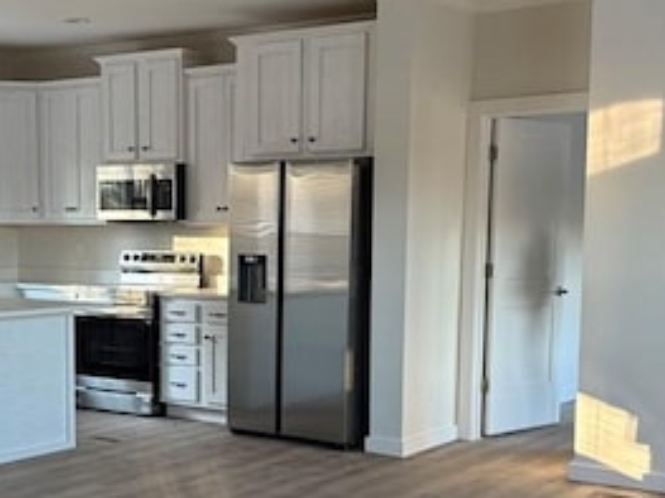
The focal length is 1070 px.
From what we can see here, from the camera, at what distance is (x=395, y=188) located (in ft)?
21.4

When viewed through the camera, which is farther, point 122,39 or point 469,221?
point 122,39

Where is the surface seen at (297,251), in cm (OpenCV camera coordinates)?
(-23, 2, 679)

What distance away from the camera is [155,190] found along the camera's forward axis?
785cm

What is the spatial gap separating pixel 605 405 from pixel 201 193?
3.34 meters

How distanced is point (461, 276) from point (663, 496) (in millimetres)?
1995

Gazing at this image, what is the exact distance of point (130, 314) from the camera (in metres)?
7.73

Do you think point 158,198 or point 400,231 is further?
point 158,198

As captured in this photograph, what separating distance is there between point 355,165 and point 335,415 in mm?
1550

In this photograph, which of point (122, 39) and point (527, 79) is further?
point (122, 39)

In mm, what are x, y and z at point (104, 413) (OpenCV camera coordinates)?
(-1717, 1237, 7845)

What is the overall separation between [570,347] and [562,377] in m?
0.25

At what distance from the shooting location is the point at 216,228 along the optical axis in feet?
26.5

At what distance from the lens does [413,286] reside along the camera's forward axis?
658 cm

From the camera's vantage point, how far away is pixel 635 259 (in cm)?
586

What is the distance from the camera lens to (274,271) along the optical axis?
6871 millimetres

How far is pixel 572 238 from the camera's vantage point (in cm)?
832

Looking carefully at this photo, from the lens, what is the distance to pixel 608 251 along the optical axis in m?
5.93

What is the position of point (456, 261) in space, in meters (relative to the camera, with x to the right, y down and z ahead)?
(0.78, 0.09, 7.04)

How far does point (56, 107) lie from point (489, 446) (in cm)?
433

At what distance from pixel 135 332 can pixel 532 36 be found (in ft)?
11.1
